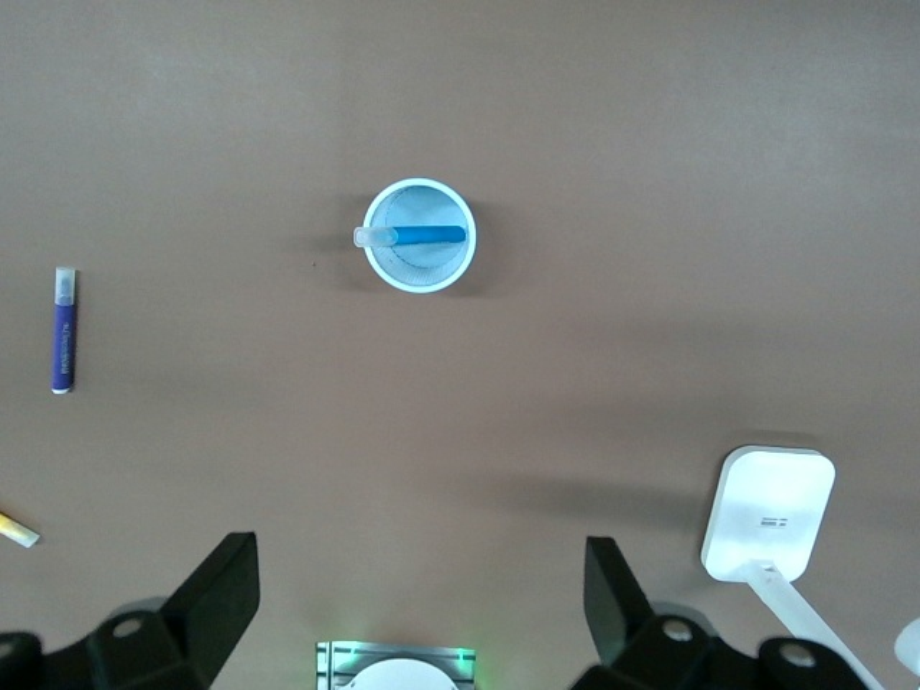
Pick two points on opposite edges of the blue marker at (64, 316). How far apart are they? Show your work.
Real span ≈ 12.9 cm
Edge pixels: (61, 393), (67, 268)
Span in pixels = √((67 − 61)² + (393 − 268)²) = 125 px
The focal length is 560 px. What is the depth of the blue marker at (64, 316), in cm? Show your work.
Distance = focal length × real span / span in pixels = 560 × 12.9 / 125 = 57.8 cm
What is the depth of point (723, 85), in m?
0.501
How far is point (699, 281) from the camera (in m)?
0.553
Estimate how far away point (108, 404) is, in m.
0.581
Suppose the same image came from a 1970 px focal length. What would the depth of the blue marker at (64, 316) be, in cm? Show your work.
Distance = focal length × real span / span in pixels = 1970 × 12.9 / 125 = 203.3 cm
